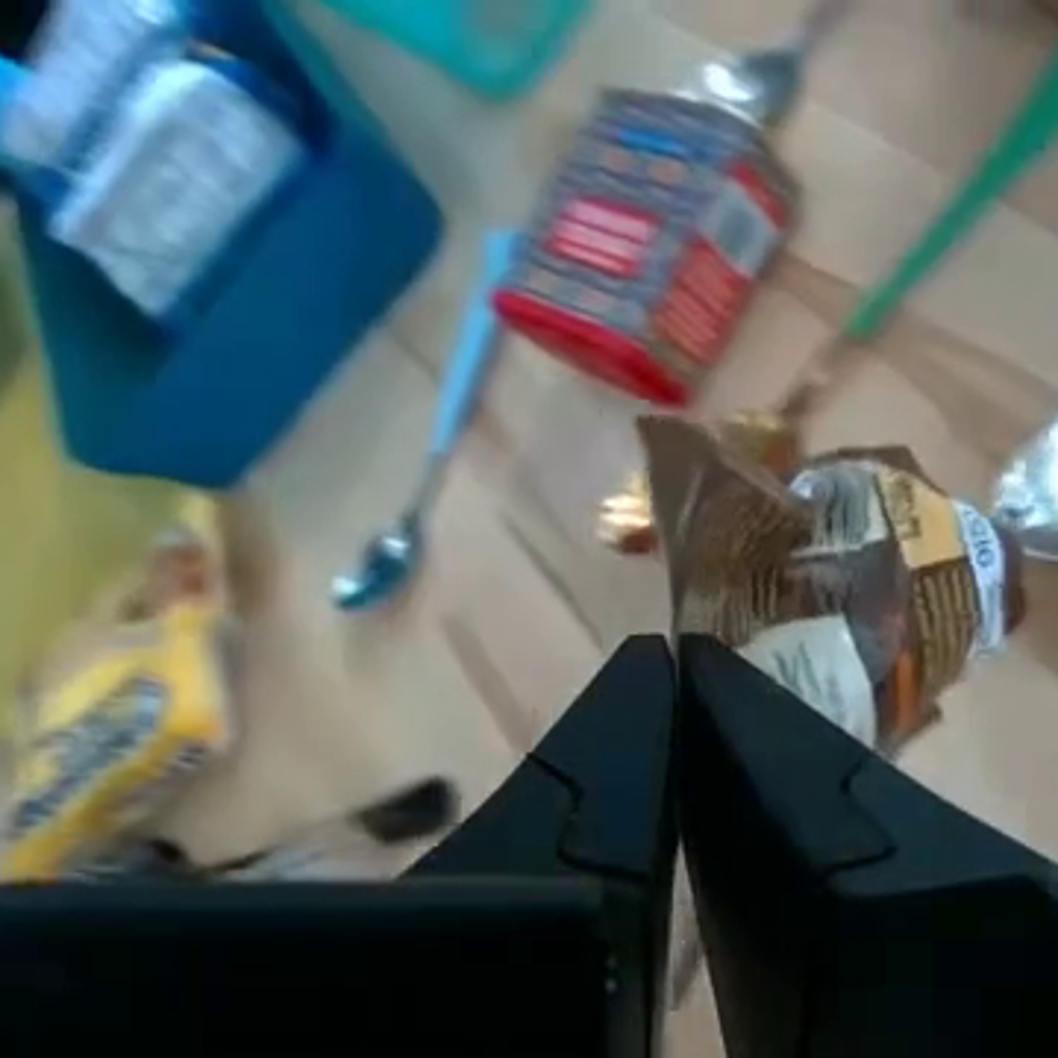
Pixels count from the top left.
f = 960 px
How far into the scene is the blue bin at (174, 407), counting from the camera?
About 38.8 centimetres.
Camera-to-yellow ramen packet at (127, 700) range?
About 36.0 centimetres.
